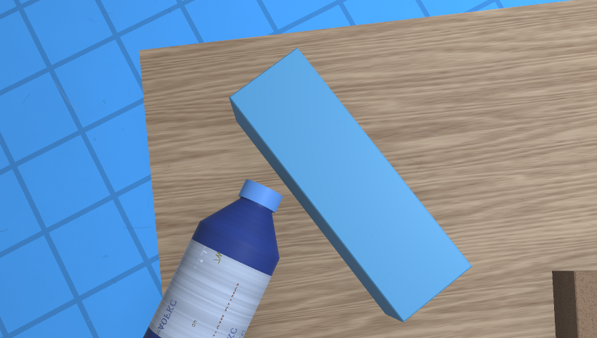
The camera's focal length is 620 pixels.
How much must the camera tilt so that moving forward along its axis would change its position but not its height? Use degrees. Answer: 81
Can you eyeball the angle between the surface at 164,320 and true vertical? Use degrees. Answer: 48
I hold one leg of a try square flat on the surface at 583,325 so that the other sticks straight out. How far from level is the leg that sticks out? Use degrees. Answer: 90
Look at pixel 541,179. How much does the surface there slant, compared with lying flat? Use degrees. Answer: 0
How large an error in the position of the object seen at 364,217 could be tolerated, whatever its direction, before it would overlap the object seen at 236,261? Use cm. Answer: 0.9
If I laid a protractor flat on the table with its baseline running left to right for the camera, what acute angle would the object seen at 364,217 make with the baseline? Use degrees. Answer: 52
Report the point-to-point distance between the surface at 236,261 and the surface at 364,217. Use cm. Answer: 9.0
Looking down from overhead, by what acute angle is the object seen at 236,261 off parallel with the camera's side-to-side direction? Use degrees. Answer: 65
